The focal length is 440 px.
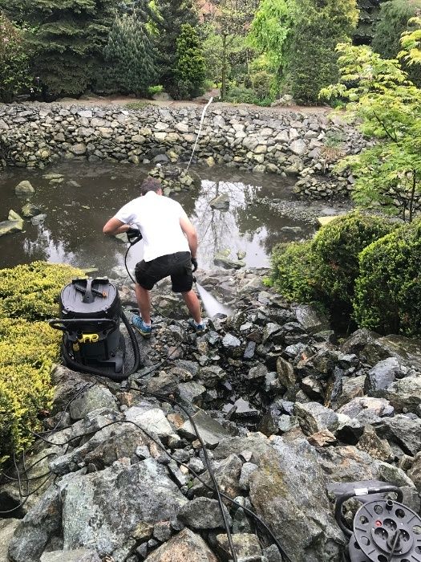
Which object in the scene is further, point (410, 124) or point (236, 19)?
point (236, 19)

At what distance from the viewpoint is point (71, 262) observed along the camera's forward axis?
7465mm

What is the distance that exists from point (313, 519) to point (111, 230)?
3.30 m

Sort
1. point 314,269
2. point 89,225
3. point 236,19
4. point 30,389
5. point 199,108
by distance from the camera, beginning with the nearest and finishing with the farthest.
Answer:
1. point 30,389
2. point 314,269
3. point 89,225
4. point 199,108
5. point 236,19

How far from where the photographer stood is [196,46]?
13.2m

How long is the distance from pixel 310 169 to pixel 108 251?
18.9 ft

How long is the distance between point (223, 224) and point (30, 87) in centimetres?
816

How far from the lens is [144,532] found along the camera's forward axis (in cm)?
203

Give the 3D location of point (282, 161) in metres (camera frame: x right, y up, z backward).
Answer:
(1.87, 3.09, -11.50)

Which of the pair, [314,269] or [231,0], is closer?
[314,269]

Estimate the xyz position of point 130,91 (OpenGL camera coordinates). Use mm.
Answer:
(-2548, 6000, -14070)

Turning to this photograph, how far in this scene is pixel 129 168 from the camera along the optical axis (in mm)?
11672

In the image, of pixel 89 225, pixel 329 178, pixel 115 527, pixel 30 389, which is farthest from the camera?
pixel 329 178

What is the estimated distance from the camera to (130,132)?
1203cm

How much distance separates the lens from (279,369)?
4.27m

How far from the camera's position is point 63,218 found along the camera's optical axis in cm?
899

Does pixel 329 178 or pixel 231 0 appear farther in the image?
pixel 231 0

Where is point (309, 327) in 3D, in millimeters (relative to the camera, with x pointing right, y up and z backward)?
(1066, -494, -4746)

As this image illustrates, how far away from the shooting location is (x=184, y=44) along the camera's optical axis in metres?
13.1

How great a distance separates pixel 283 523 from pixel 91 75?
14049 millimetres

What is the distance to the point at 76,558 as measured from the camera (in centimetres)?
183

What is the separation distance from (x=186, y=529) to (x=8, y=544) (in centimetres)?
100

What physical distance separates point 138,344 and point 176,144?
857 cm
